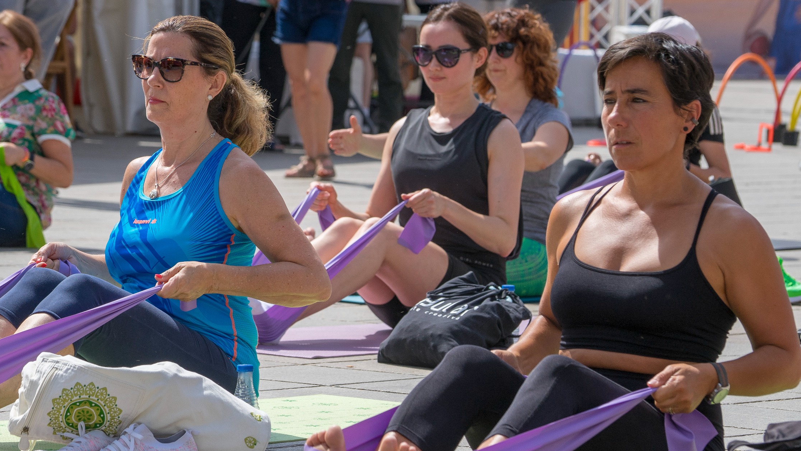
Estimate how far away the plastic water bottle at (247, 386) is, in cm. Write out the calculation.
Edges: (248, 364), (254, 407)
Real size ≈ 12.0 cm
Size in pixels = √((254 - 248)² + (407 - 364)²) = 43 px
Focal length ≈ 2470 px
Distance from the camera = focal length · real size / size in pixels = 2470 · 12.0 / 43 = 689.3 cm
